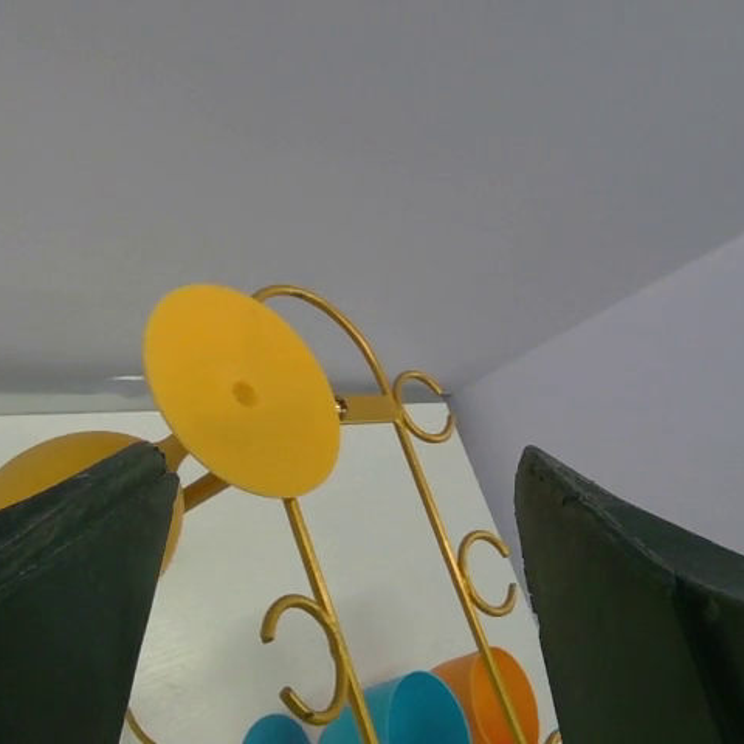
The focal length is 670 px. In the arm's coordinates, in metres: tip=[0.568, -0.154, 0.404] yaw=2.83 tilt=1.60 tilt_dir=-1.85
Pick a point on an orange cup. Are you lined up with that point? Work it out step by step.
Orange cup: at (464, 673)
Where the gripper would land if it went straight down: left of the image
Error right in the image ≈ 0.338 m
Error up in the image ≈ 0.085 m
Image right, in the arm's axes = (cos(yaw), sin(yaw)) = (cos(2.83), sin(2.83)) = (-0.952, 0.307)
Image up, in the arm's axes = (-sin(yaw), cos(yaw)) = (-0.307, -0.952)
Move = error right · image right + error up · image up = 0.338 · (-0.952, 0.307) + 0.085 · (-0.307, -0.952) = (-0.348, 0.023) m
New position = tip + move = (0.568, -0.154) + (-0.348, 0.023) = (0.220, -0.131) m
Length of the move = √((-0.348)² + 0.023²) = 0.349 m
Lined up (within 0.02 m)? 0.349 ≥ 0.02, so no
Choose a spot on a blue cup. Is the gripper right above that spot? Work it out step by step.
Blue cup: at (427, 712)
Where the gripper would land if it went straight down: left of the image
Error right in the image ≈ 0.296 m
Error up in the image ≈ 0.049 m
Image right, in the arm's axes = (cos(yaw), sin(yaw)) = (cos(2.83), sin(2.83)) = (-0.952, 0.307)
Image up, in the arm's axes = (-sin(yaw), cos(yaw)) = (-0.307, -0.952)
Move = error right · image right + error up · image up = 0.296 · (-0.952, 0.307) + 0.049 · (-0.307, -0.952) = (-0.297, 0.044) m
New position = tip + move = (0.568, -0.154) + (-0.297, 0.044) = (0.271, -0.110) m
Length of the move = √((-0.297)² + 0.044²) = 0.300 m
Lined up (within 0.02 m)? 0.300 ≥ 0.02, so no
